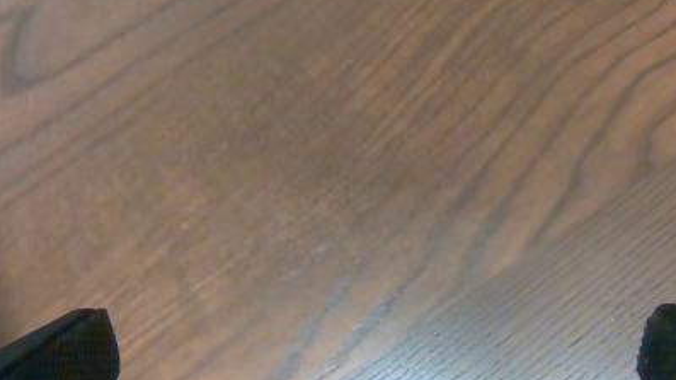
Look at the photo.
What depth would a depth sensor at the camera report for the point at (96,370)?
9.6 centimeters
What's the distance from my viewpoint to the point at (656,275)?
28.1 centimeters
How far does the point at (661,285) lie from the point of view of this shot?
28.1 centimeters
Could you estimate how far the point at (399,91) is from the camera?
30.1 centimeters
Tell me the distance between the point at (656,275) and the point at (607,174).
5.8 centimeters
Does the camera see the point at (271,358) at a greater distance than the point at (607,174)?
yes
How far is it from the point at (96,370) over to the point at (399,91)?
23.3 centimeters
Does the point at (152,104) sit beyond the 60 centimeters mark from the camera?
no
